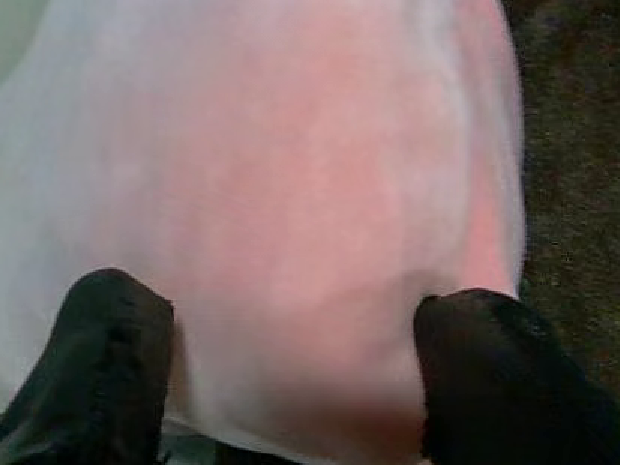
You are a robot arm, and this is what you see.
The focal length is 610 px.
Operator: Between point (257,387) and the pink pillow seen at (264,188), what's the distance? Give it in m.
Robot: 0.031 m.
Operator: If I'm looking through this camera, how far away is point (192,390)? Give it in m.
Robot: 0.099 m.
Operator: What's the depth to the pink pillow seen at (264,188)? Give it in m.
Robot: 0.096 m.
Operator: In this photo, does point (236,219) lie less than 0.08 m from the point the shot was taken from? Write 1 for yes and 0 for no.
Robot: 0
